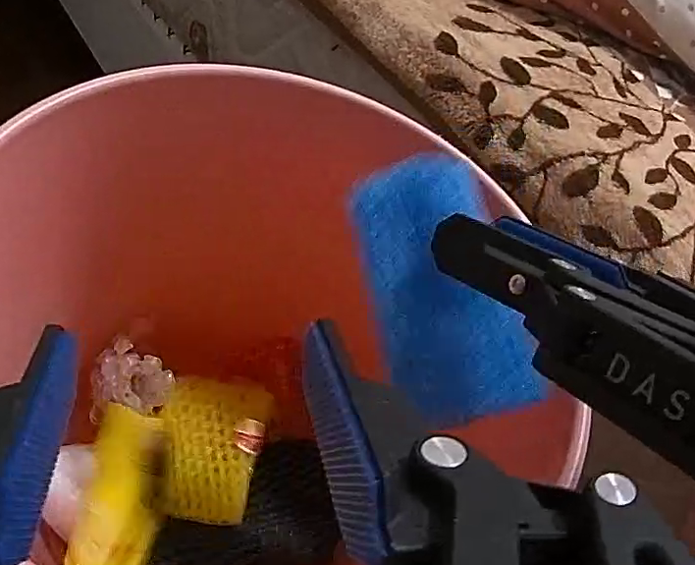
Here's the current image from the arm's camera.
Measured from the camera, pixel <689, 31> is 40 cm away.
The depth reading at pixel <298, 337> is 35 cm.
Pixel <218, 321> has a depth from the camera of 33 cm.
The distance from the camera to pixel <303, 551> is 28 cm.
